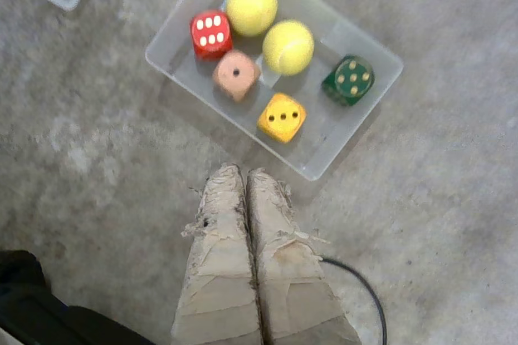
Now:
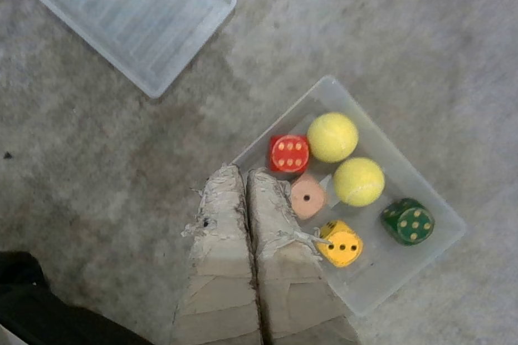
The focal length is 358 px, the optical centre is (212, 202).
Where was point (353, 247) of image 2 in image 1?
[294, 114]
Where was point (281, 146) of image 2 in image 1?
[199, 25]
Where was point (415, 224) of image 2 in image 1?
[353, 77]
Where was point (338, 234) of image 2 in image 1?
[276, 104]
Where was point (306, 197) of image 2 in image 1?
[236, 72]
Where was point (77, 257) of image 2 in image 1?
[28, 192]
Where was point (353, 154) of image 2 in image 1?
[278, 22]
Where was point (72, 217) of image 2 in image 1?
[16, 152]
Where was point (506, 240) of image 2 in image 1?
[458, 86]
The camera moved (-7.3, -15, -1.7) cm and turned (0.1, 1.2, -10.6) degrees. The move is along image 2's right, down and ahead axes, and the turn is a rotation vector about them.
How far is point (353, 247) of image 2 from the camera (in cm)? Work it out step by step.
Match in image 1: (294, 114)
Lens distortion: small
Without the rotation = (294, 114) rotated by (-0.1, -1.2, 10.6) degrees = (301, 131)
Parallax in y = 131 - 247 = -116 px
Pixels from centre = 131 - 202 = -71 px
Depth = (focal length × move down - pixels from centre × move ahead) / parallax = (358 × (-15) - (-71) × (-1.7)) / (-116) = (-5370 - 120.7) / (-116) = -5490.7 / (-116) = 47.3 cm
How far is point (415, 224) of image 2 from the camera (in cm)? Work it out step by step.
Match in image 1: (353, 77)
Lens distortion: small
Without the rotation = (353, 77) rotated by (-0.1, -1.2, 10.6) degrees = (365, 106)
Parallax in y = 106 - 224 = -118 px
Pixels from centre = 106 - 202 = -96 px
Depth = (focal length × move down - pixels from centre × move ahead) / parallax = (358 × (-15) - (-96) × (-1.7)) / (-118) = (-5370 - 163.2) / (-118) = -5533.2 / (-118) = 46.9 cm
